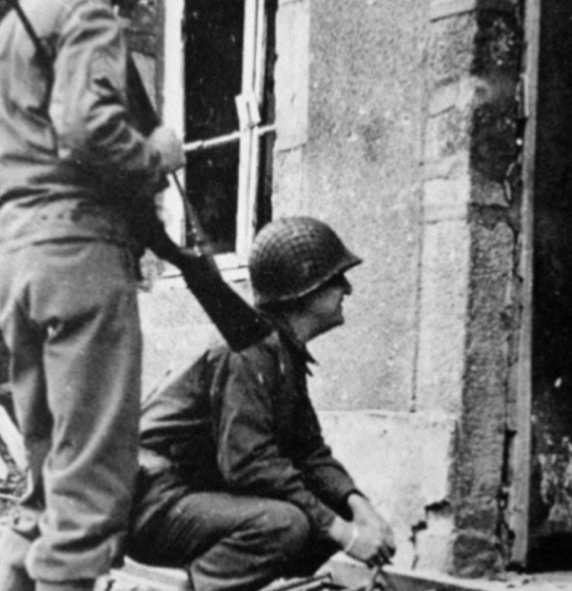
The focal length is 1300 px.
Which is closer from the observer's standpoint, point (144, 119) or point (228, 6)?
point (144, 119)

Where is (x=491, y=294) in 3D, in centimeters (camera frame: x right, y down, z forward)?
(73, 0, 459)

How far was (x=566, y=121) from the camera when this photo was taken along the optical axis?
5.08 m

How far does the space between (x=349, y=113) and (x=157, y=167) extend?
2091 mm

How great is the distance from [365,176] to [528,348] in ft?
3.06

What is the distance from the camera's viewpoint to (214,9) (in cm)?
646

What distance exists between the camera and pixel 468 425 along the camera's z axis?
4.55 meters

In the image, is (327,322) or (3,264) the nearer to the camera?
(3,264)

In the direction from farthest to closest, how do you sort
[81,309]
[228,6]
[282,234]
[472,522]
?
[228,6] → [472,522] → [282,234] → [81,309]

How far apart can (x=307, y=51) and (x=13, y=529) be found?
2.69m

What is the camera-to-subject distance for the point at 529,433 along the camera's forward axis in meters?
4.70

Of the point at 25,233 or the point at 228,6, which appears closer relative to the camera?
the point at 25,233

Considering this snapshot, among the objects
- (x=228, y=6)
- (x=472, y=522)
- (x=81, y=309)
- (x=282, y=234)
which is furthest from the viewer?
(x=228, y=6)

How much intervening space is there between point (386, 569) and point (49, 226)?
1922mm

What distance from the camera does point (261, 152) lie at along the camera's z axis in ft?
19.5

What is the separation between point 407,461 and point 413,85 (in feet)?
4.55

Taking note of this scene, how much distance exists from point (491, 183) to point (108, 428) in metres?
2.02

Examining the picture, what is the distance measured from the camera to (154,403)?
3822 millimetres

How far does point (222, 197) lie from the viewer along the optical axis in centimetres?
621

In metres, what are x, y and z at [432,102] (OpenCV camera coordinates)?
(0.53, -0.70, 4.73)

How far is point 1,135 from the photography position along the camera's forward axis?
126 inches

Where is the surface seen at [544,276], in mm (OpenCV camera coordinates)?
(997, -73, 4997)

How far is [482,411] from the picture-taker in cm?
458
